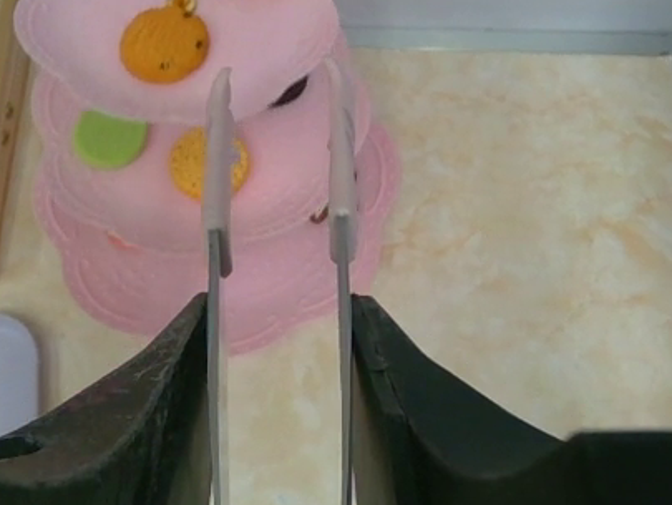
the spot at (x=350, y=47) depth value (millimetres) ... 585
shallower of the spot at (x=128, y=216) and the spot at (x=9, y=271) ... spot at (x=128, y=216)
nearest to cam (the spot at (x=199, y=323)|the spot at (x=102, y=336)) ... spot at (x=199, y=323)
